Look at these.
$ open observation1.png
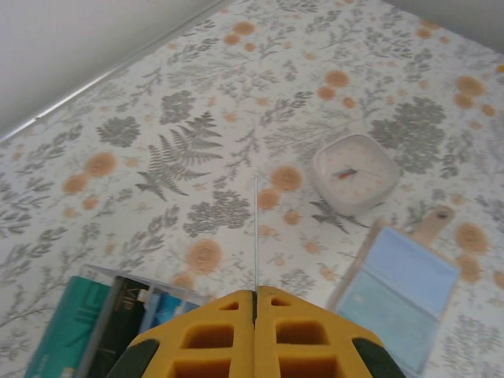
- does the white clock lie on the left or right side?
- right
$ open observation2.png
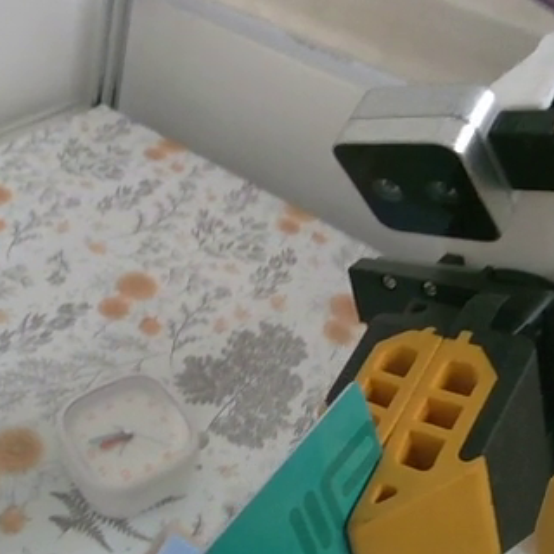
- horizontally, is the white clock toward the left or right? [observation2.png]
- left
